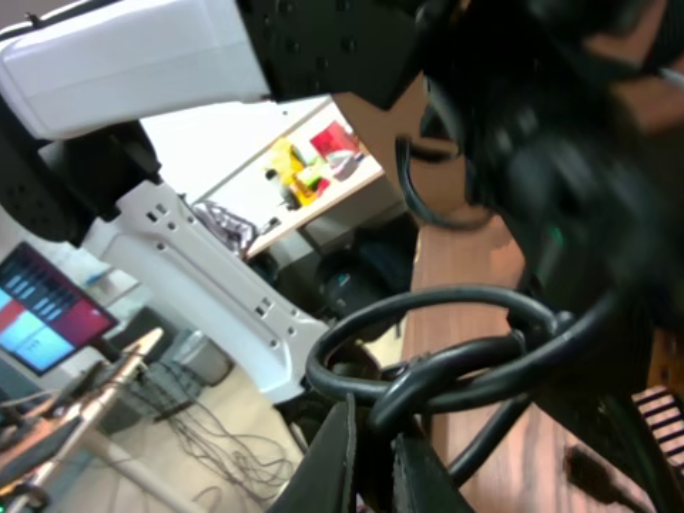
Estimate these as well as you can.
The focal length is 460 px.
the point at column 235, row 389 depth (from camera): 2.92 meters.
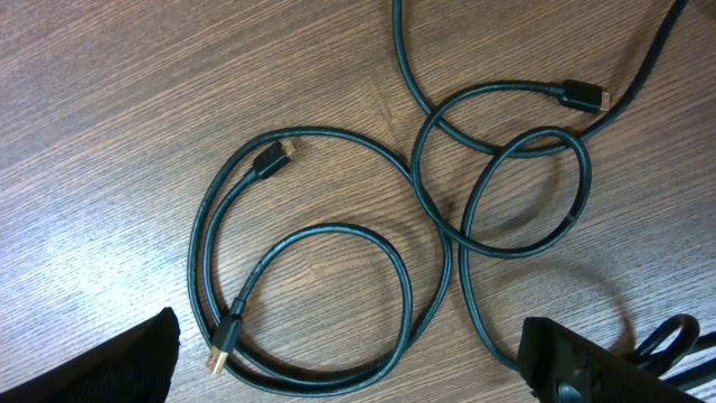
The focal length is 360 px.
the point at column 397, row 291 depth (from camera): 0.21 meters.
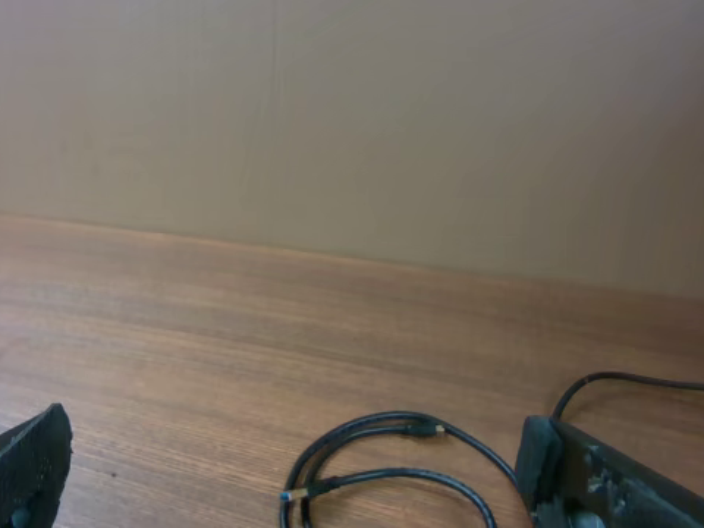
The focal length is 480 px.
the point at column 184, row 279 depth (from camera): 0.54 meters.
